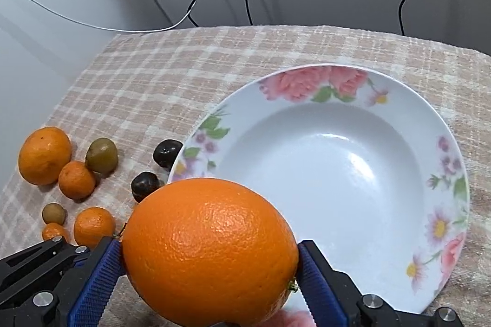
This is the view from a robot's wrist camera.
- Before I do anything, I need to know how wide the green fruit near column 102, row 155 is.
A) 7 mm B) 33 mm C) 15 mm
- B
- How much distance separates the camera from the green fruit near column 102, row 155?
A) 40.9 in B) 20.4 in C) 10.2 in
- C
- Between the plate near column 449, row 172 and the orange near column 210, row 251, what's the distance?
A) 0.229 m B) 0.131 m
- B
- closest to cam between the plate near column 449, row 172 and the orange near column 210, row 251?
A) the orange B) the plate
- A
